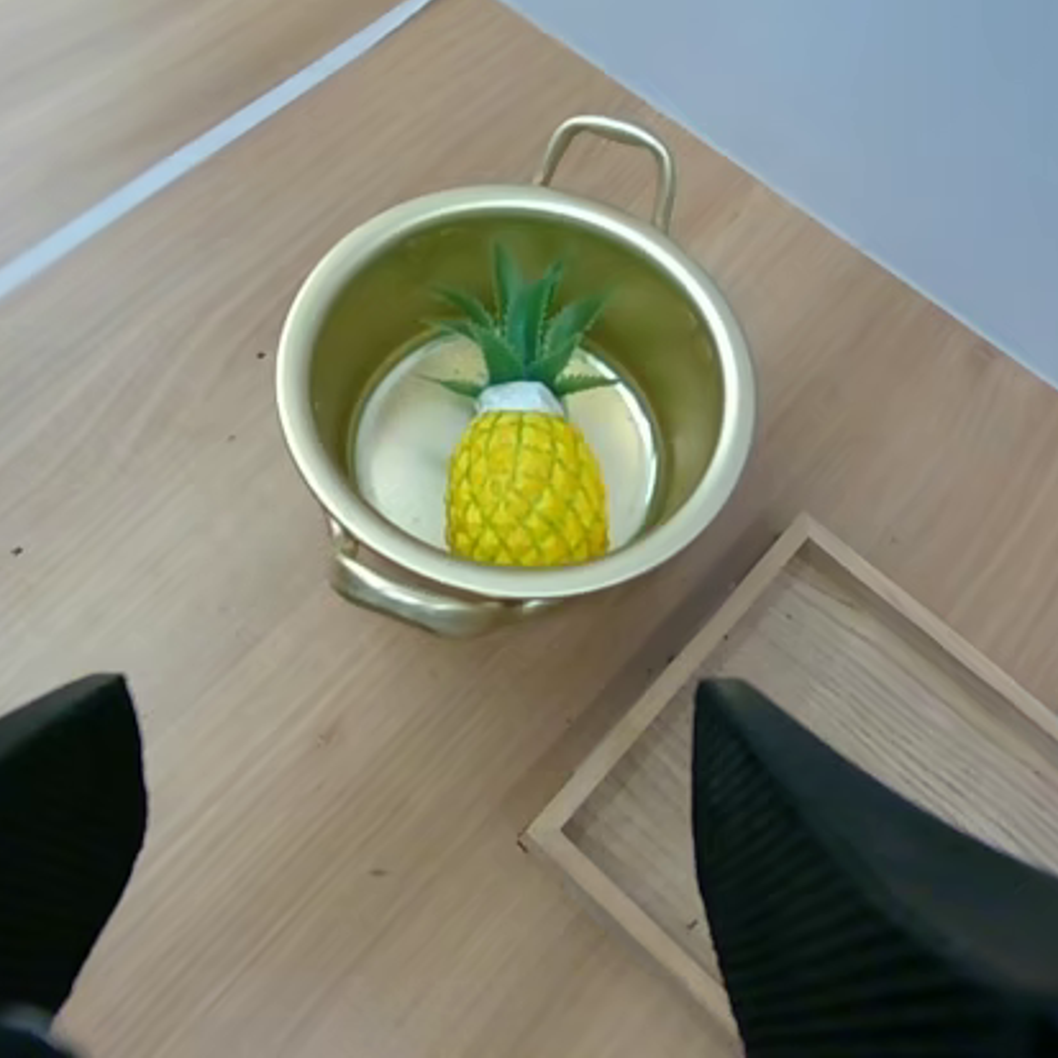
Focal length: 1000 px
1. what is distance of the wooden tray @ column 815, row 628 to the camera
0.380 m
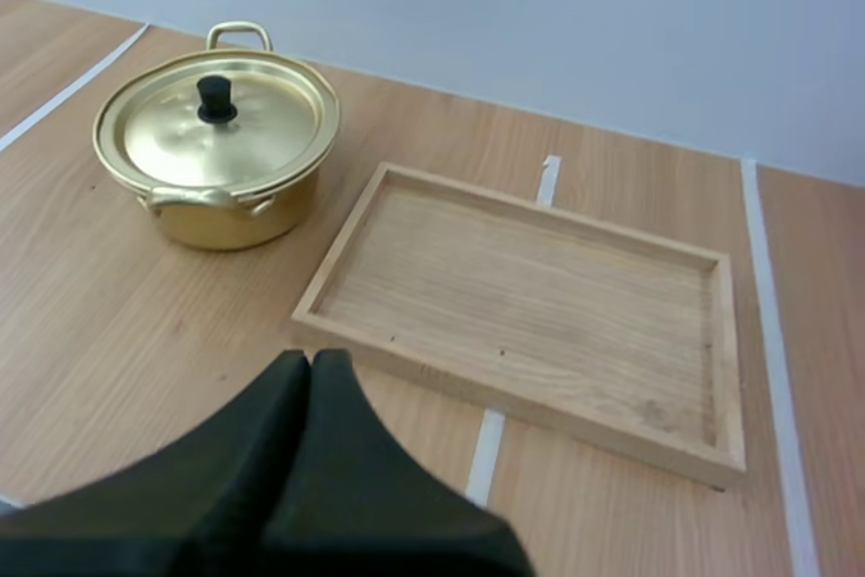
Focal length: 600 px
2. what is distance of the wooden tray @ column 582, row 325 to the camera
0.390 m
